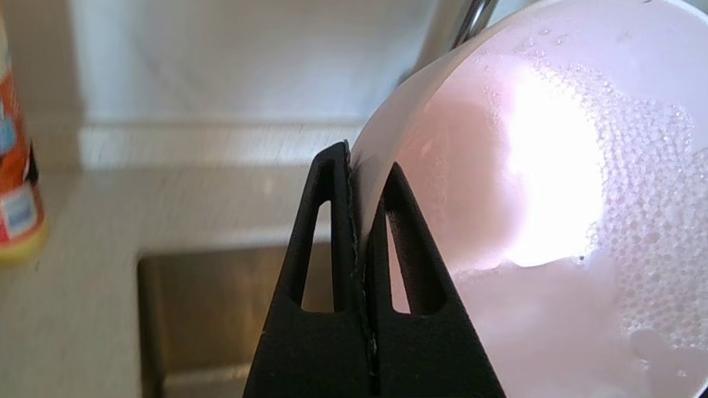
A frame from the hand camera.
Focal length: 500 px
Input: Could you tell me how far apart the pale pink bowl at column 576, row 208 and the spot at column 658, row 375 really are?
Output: around 5.4cm
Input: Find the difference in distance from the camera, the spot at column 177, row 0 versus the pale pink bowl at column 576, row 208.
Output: around 15.3cm
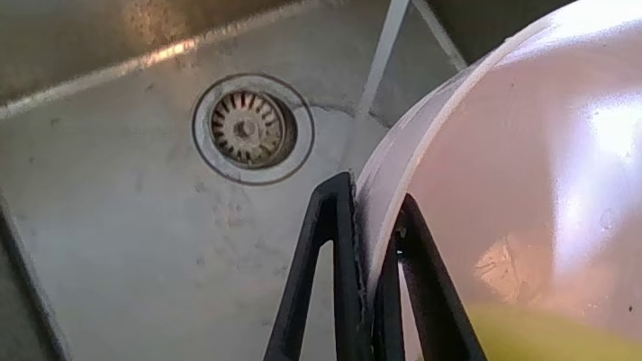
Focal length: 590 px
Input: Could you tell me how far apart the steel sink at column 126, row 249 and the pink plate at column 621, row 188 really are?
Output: around 41.4cm
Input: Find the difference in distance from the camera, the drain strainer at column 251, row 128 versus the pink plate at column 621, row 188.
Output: around 39.7cm
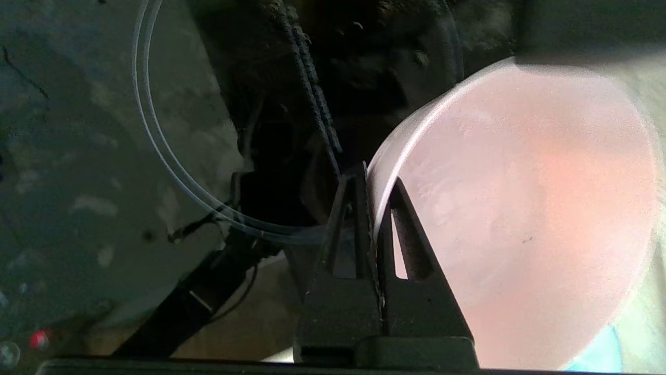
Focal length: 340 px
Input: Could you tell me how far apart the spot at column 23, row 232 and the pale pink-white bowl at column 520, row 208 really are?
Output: around 25.2cm
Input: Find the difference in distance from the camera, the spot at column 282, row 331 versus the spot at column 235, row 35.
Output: around 2.8cm
